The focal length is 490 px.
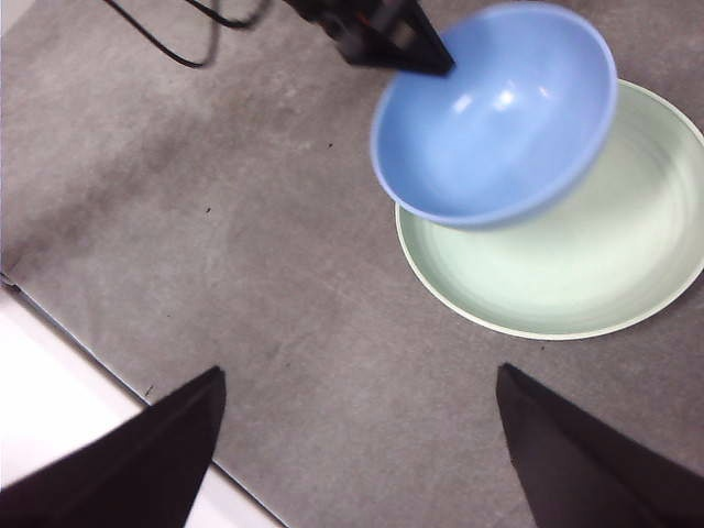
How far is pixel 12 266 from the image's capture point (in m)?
0.475

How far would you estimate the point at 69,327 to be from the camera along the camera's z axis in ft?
1.396

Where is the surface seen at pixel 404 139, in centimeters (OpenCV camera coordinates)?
(2.8, -8.0, 32.1)

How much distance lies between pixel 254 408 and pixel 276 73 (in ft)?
1.035

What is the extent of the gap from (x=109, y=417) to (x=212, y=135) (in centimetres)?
26.0

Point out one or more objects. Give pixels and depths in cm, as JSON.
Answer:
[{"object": "blue bowl", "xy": [495, 110], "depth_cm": 32.0}, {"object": "desk", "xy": [276, 276], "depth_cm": 38.9}, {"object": "green plate", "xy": [594, 265], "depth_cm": 31.9}]

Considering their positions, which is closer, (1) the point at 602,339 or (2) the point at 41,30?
(1) the point at 602,339

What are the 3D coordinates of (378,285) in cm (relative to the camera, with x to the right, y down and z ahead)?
(1.3, 1.7, 36.2)

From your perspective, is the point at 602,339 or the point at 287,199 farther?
the point at 287,199

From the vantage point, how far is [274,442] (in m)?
0.336

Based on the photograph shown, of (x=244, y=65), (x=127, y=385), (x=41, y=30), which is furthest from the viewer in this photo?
(x=41, y=30)

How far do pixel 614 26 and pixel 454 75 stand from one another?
6.74 inches

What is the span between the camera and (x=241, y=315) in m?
0.384

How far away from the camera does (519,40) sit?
0.297 meters

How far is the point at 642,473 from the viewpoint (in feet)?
0.245

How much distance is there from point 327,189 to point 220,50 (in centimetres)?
22.8

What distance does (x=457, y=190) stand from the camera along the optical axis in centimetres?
31.4

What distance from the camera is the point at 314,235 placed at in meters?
0.394
